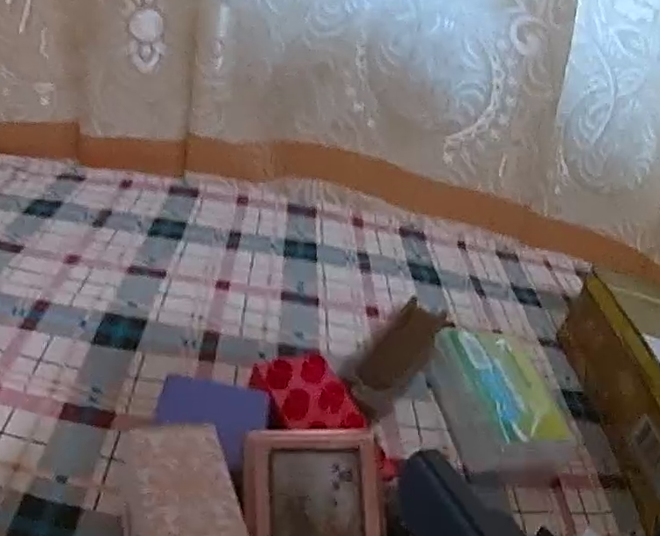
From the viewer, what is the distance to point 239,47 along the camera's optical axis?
0.344m

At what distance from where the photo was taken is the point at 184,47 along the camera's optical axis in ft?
1.111

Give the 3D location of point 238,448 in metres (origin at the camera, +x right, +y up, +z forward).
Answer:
(-0.028, -0.059, 0.167)

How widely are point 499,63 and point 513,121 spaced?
1.80 inches

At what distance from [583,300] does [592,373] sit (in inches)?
1.85

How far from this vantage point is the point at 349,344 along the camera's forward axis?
269mm

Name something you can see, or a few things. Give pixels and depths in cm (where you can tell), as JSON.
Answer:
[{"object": "brown comb-like bar", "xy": [396, 353], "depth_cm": 24.7}, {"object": "purple block", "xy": [211, 402], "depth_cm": 18.0}, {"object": "green-labelled clear case", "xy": [508, 395]}, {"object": "red brick", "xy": [302, 392], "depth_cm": 19.7}]

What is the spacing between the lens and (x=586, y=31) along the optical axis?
1.173 feet

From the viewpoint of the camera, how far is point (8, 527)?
13.2cm

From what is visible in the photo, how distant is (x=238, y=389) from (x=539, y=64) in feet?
1.047

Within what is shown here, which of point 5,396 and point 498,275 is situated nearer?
point 5,396

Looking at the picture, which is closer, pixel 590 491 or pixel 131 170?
pixel 590 491

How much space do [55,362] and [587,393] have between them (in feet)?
0.944

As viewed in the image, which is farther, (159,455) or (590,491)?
(590,491)

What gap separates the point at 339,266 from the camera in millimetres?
333

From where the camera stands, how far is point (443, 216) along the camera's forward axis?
0.430 meters

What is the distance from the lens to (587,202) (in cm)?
43.1

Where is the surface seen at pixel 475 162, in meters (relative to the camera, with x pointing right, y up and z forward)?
(0.116, 0.081, 0.405)
